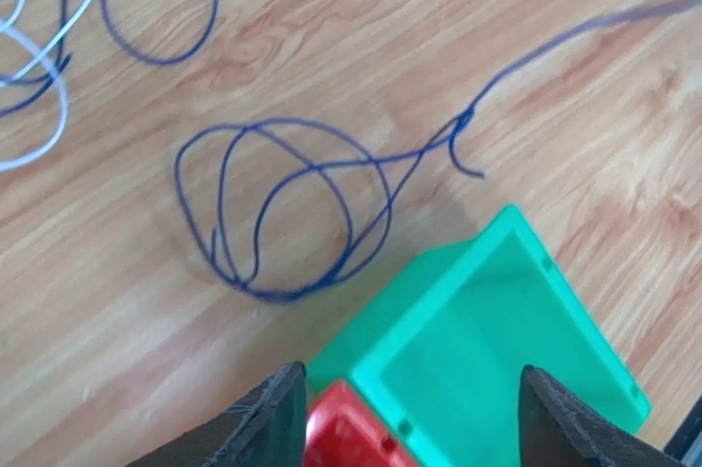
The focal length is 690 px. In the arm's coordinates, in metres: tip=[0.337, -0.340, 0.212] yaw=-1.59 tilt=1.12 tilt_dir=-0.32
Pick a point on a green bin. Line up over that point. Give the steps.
Green bin: pixel (477, 313)
Spot straight below the gripper: (189, 398)
Gap right in the picture: about 0.158 m
Gap up in the picture: about 0.052 m
Picture right, in the arm's axes = (cos(yaw), sin(yaw)) = (cos(-1.59), sin(-1.59)) = (-0.019, -1.000)
Picture up, in the arm's axes = (-sin(yaw), cos(yaw)) = (1.000, -0.019)
Move = gap right * picture right + gap up * picture up = 0.158 * (-0.019, -1.000) + 0.052 * (1.000, -0.019) = (0.049, -0.159) m
Target = tip + move = (0.337, -0.340) + (0.049, -0.159) = (0.386, -0.499) m
Length of the move = sqrt(0.049^2 + (-0.159)^2) = 0.166 m
Lined up before the move (within 0.02 m)? 0.166 >= 0.02, so no
